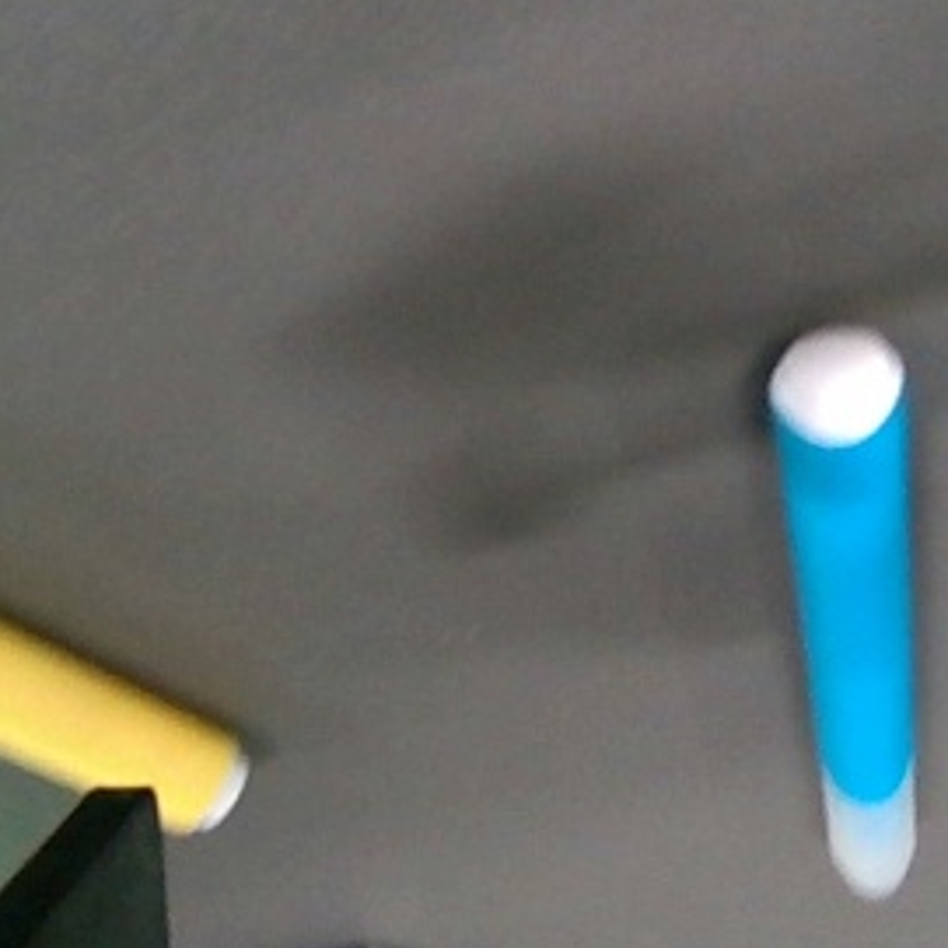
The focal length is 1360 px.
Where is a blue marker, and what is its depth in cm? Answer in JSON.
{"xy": [841, 386], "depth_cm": 15.2}
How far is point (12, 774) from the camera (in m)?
0.236
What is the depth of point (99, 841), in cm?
13.6
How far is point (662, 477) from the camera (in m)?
0.178
